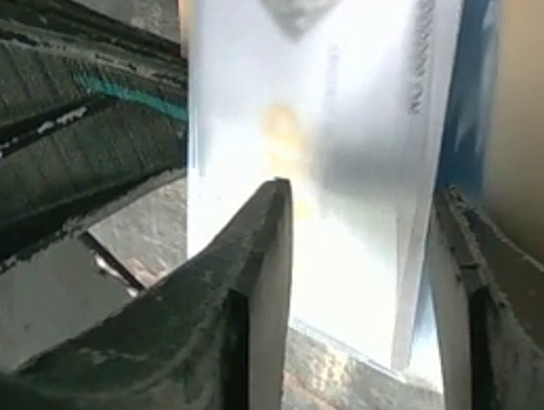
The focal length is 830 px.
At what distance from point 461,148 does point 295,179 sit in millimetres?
38

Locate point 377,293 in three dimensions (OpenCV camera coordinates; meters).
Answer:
(0.022, 0.018, 0.169)

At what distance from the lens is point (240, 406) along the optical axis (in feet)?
0.339

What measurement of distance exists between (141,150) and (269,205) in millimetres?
53

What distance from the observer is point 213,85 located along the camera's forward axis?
0.556ft

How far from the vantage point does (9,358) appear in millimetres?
373

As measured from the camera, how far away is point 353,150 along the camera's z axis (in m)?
0.155

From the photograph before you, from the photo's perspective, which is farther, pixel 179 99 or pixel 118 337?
pixel 179 99

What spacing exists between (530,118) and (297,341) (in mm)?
104

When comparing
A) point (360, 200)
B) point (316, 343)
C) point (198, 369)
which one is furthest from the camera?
point (316, 343)

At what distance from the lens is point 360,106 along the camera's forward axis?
0.150m

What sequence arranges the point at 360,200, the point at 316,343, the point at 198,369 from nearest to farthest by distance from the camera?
the point at 198,369 → the point at 360,200 → the point at 316,343

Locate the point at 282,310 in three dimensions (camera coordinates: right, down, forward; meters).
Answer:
(0.002, 0.018, 0.151)

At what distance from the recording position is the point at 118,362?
0.078 m

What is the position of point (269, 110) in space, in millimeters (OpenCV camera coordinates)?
(0, -19, 164)

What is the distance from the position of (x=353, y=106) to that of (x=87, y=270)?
0.170 m

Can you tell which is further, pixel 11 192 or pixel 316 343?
pixel 316 343

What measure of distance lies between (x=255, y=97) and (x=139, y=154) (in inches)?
1.21

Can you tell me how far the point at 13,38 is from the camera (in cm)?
15.7

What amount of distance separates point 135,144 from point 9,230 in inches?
1.25

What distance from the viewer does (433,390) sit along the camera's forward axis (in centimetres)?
17.9

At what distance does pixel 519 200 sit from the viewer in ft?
0.459

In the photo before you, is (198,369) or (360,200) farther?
(360,200)
